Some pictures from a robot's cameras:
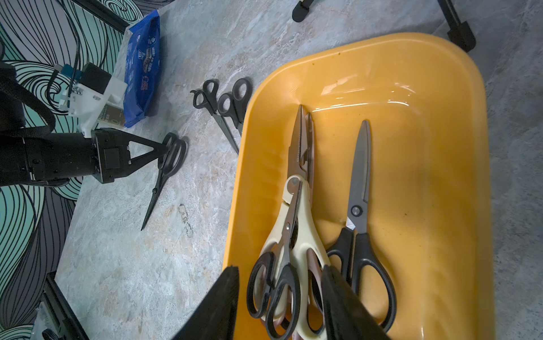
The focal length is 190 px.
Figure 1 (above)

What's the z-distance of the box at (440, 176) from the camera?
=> 14.1 centimeters.
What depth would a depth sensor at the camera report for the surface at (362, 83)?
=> 16.7 centimeters.
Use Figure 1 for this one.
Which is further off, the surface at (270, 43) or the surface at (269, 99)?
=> The surface at (270, 43).
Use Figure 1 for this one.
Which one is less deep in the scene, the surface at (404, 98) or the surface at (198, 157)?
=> The surface at (404, 98).
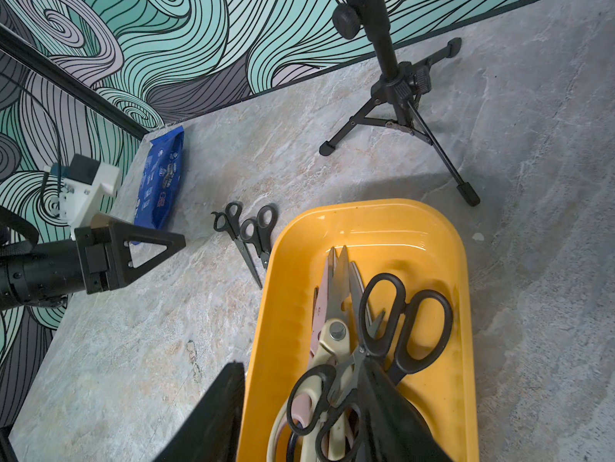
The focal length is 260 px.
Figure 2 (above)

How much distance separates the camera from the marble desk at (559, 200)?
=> 21.3 centimeters.
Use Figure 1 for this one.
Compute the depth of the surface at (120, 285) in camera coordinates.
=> 35.6 centimeters.
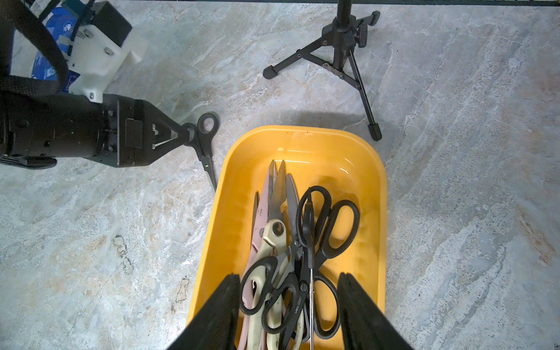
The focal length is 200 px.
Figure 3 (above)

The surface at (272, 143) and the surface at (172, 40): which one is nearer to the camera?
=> The surface at (272, 143).
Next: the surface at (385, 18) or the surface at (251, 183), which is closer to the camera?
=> The surface at (251, 183).
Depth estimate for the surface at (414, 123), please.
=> 25.7 centimeters.
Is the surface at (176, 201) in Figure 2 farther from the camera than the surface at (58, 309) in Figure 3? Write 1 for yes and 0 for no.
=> 1
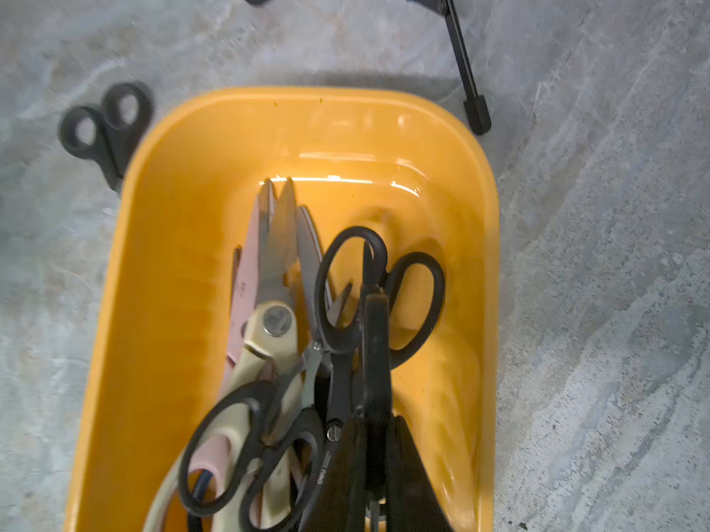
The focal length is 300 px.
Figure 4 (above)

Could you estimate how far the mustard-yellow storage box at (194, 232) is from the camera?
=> 16.7 centimeters.
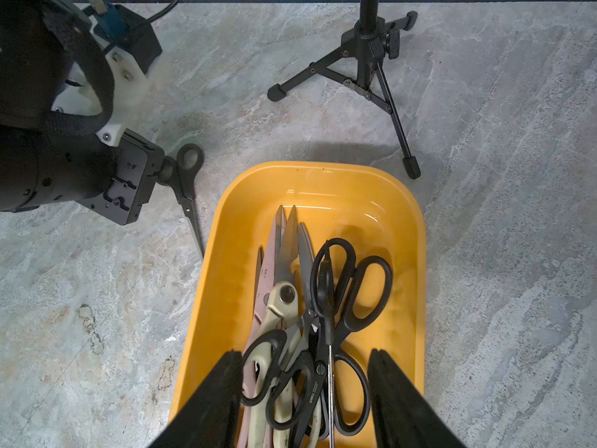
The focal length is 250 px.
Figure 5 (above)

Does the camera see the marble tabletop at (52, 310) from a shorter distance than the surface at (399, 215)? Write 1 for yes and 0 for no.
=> 0
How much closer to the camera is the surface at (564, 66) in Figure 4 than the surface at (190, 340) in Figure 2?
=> 16.8 centimeters.
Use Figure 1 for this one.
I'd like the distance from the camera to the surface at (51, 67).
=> 50.7 centimeters.
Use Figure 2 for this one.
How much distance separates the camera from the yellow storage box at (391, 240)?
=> 25.5 centimeters.
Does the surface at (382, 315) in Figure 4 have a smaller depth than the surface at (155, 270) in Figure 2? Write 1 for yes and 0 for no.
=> 1
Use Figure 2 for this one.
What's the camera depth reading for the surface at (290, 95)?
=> 43.6 centimeters.
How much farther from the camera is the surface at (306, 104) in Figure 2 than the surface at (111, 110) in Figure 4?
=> 18.6 centimeters.
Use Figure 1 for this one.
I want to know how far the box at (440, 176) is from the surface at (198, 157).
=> 29.3 centimeters.
